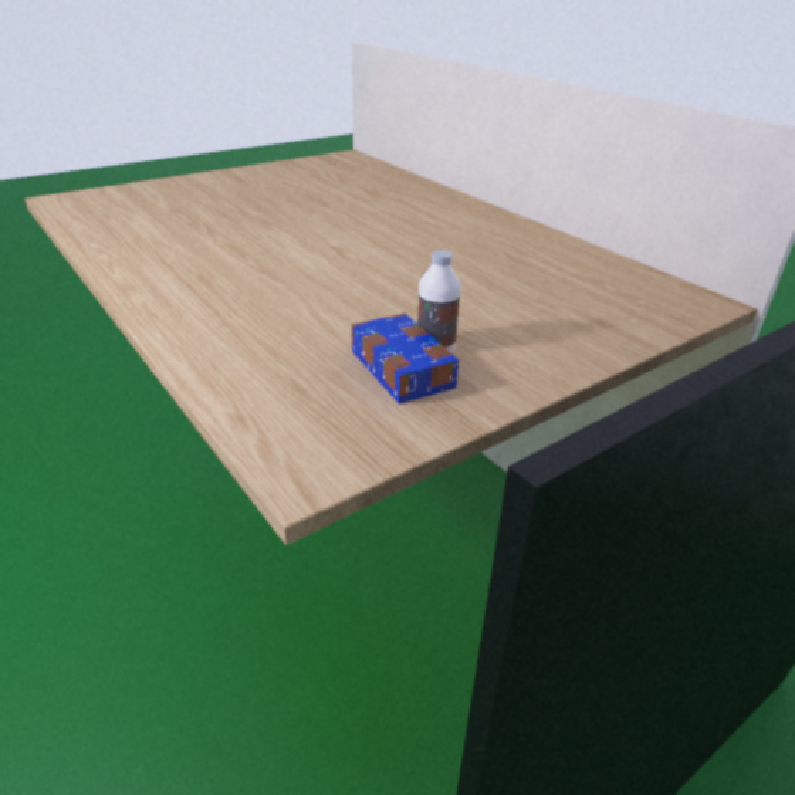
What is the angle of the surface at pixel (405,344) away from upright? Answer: about 90°
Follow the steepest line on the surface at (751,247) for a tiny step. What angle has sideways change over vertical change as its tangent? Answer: about 0°
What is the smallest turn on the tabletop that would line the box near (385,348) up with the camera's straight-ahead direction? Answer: about 28°
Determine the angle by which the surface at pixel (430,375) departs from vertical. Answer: about 1°
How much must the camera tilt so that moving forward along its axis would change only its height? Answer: about 56°
